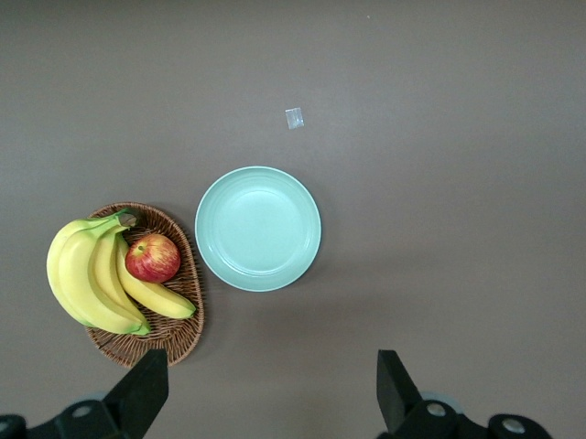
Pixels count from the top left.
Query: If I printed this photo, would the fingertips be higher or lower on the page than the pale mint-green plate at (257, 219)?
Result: Lower
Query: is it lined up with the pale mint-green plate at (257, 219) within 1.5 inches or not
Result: Nope
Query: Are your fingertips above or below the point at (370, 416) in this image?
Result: Above
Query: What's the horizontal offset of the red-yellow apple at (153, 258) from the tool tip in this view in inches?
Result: left 7.8
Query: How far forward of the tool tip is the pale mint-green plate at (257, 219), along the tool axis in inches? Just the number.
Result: 16.1
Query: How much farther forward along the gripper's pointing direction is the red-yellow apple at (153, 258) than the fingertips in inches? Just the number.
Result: 13.9
